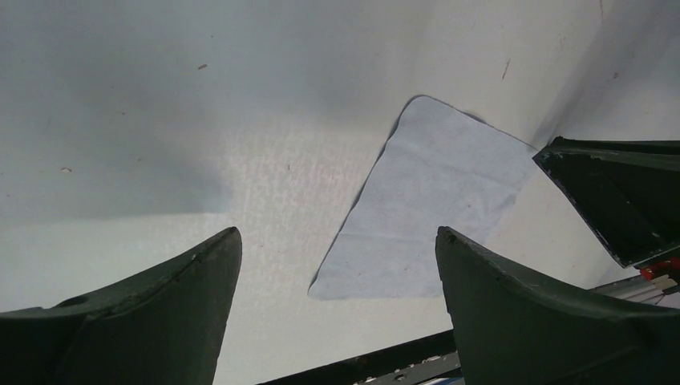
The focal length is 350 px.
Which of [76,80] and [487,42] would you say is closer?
[76,80]

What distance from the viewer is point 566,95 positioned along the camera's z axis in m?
0.218

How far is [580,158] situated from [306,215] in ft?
0.547

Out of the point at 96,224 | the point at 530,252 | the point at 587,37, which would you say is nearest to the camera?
the point at 96,224

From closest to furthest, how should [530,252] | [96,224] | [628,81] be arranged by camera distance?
1. [96,224]
2. [628,81]
3. [530,252]

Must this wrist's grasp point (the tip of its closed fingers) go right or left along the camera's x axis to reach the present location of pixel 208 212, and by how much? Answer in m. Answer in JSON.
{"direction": "left", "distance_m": 0.059}

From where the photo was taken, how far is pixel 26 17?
0.098 meters

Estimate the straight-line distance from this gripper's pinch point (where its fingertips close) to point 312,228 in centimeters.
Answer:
4.1

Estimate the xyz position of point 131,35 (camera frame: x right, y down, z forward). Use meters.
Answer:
(-0.068, -0.051, 0.110)

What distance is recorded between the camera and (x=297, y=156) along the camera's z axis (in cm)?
15.9

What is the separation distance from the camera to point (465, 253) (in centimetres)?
11.4

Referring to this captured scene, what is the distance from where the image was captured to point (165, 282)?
0.286 feet

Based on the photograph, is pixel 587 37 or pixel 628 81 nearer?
pixel 587 37

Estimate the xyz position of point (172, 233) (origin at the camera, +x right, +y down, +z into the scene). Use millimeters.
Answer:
(-76, 18, 154)

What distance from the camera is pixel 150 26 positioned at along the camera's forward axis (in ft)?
0.363

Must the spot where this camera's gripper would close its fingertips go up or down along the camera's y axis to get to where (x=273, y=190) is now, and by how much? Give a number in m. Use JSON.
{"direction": "up", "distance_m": 0.019}

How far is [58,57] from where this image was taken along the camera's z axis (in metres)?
0.105

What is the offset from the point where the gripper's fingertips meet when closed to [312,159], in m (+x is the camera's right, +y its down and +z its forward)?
(-0.012, -0.034, 0.014)

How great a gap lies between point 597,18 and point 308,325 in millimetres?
256

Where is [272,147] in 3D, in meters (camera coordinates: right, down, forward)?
(-0.031, -0.020, 0.152)

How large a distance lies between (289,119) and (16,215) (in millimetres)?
106

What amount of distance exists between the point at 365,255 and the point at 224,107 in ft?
0.418

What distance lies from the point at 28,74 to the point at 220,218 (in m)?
0.083

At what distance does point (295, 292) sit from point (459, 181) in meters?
0.124

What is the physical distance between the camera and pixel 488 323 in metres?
0.096

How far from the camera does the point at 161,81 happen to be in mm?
120
